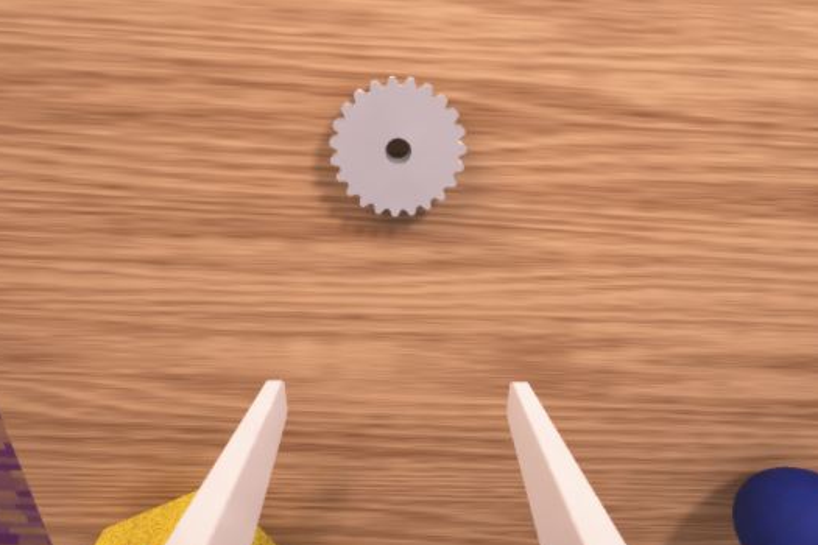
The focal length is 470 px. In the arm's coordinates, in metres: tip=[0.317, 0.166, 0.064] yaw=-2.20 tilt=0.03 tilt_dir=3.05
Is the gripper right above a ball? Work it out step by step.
Ball: pixel (810, 534)
Spot straight below the gripper: (395, 286)
Gap right in the image ≈ 0.174 m
Gap up in the image ≈ -0.097 m
Image right, in the arm's axes = (cos(yaw), sin(yaw)) = (cos(-2.20), sin(-2.20)) = (-0.589, -0.808)
Image up, in the arm's axes = (-sin(yaw), cos(yaw)) = (0.808, -0.589)
Move = gap right × image right + gap up × image up = 0.174 × (-0.589, -0.808) + (-0.097) × (0.808, -0.589) = (-0.181, -0.083) m
Goal = tip + move = (0.317, 0.166) + (-0.181, -0.083) = (0.136, 0.083) m
Distance to move = √((-0.181)² + (-0.083)²) = 0.199 m
Lined up (within 0.02 m)? 0.199 ≥ 0.02, so no
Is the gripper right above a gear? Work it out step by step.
Gear: pixel (390, 122)
Spot straight below the gripper: (395, 286)
Gap right in the image ≈ -0.002 m
Gap up in the image ≈ 0.065 m
Image right, in the arm's axes = (cos(yaw), sin(yaw)) = (cos(-2.20), sin(-2.20)) = (-0.589, -0.808)
Image up, in the arm's axes = (-sin(yaw), cos(yaw)) = (0.808, -0.589)
Move = gap right × image right + gap up × image up = -0.002 × (-0.589, -0.808) + 0.065 × (0.808, -0.589) = (0.054, -0.037) m
Goal = tip + move = (0.317, 0.166) + (0.054, -0.037) = (0.371, 0.129) m
Distance to move = √(0.054² + (-0.037)²) = 0.065 m
Lined up (within 0.02 m)? 0.065 ≥ 0.02, so no
